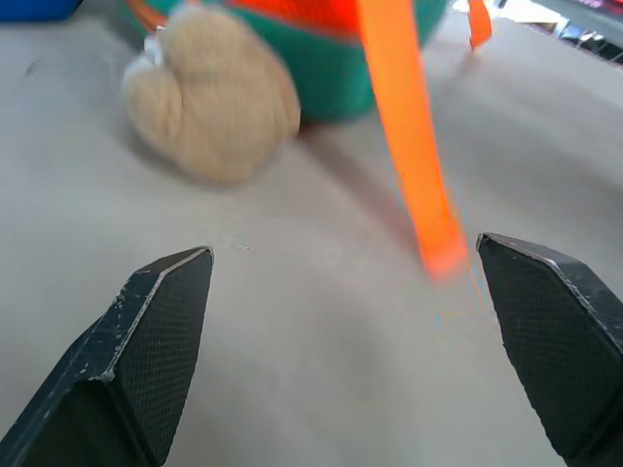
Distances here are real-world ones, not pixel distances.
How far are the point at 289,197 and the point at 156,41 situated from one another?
9.5 centimetres

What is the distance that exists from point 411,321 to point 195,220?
0.105 meters

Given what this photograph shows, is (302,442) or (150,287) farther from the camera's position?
(302,442)

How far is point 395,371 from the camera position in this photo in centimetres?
13.9

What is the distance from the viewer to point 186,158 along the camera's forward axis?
18.5 centimetres

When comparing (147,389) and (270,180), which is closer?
(147,389)

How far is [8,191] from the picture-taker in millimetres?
164

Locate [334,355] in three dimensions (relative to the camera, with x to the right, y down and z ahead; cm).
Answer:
(0.8, 4.5, 14.2)

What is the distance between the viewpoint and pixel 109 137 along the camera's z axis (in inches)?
7.95

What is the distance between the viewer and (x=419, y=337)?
0.153 metres

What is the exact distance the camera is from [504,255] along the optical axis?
0.286ft

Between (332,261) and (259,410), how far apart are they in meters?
0.076

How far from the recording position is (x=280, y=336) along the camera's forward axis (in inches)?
5.61

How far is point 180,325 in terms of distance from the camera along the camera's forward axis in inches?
3.08

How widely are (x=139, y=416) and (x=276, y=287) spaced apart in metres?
0.099

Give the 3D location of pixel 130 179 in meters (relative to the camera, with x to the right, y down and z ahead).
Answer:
(-0.087, -0.027, 0.183)

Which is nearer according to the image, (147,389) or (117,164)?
(147,389)

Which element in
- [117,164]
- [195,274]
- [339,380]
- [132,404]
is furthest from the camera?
[117,164]

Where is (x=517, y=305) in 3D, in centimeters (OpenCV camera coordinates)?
(4.5, 1.5, 8.3)

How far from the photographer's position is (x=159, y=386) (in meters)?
0.068

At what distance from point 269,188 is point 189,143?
0.150 ft

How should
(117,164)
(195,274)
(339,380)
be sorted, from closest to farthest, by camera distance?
(195,274)
(339,380)
(117,164)

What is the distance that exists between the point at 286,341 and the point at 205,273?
0.187ft
